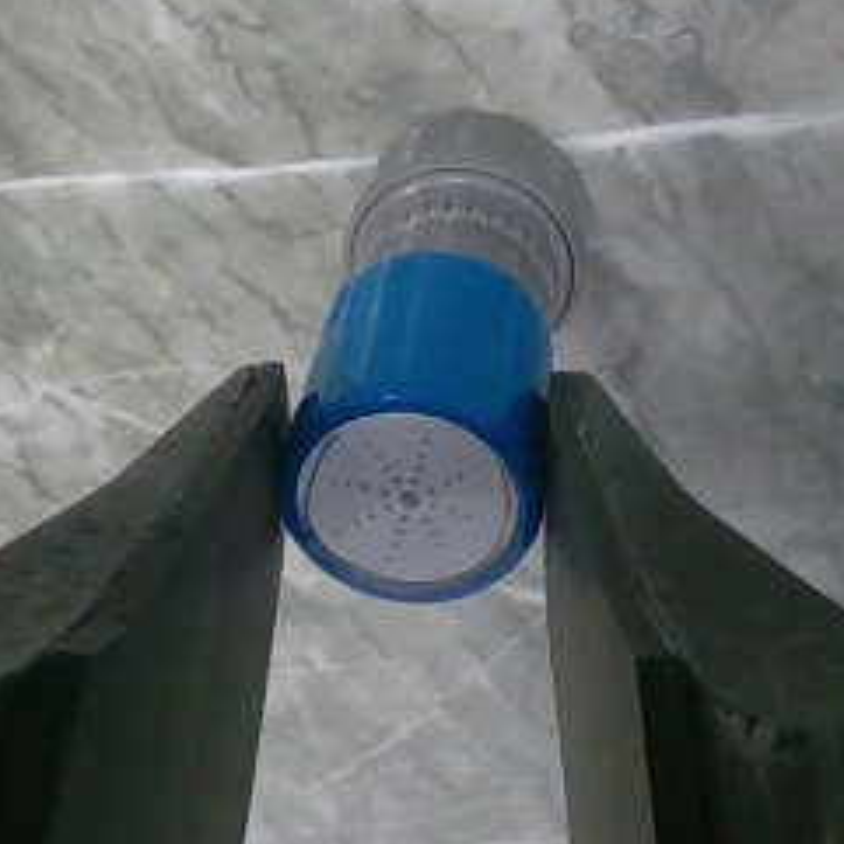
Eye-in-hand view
The width of the small blue-capped cylinder at <414, 453> is 24 mm.
The depth at the small blue-capped cylinder at <414, 453> is 135 mm.
